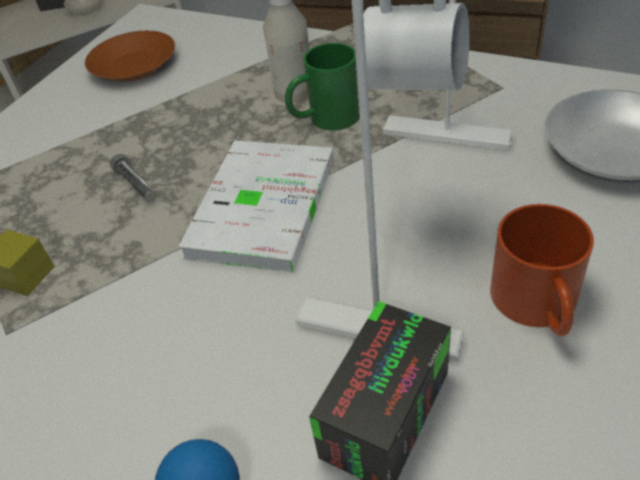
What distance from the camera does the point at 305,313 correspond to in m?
0.65

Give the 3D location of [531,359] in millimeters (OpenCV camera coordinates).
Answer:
(195, 110, 605)

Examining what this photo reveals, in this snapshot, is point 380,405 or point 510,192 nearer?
point 380,405

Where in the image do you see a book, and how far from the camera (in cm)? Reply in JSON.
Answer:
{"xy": [259, 206], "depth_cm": 75.5}

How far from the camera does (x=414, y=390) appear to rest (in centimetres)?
51.3

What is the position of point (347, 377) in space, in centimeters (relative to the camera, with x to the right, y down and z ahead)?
(2.2, 11.0, 52.7)

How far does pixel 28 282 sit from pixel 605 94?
721 mm

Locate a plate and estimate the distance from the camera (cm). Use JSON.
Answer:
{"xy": [130, 55], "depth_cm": 106.8}

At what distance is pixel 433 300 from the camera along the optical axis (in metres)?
0.66

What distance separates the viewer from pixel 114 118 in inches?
37.48

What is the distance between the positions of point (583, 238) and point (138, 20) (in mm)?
877

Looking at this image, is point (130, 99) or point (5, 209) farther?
point (130, 99)

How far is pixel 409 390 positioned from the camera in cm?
51.4

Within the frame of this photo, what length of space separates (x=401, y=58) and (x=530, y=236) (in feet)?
0.77

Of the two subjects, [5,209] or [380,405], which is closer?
[380,405]

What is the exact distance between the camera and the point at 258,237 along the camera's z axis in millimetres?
720

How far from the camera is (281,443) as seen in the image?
1.878 ft

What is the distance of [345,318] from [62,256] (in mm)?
348

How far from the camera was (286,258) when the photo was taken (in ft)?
2.28
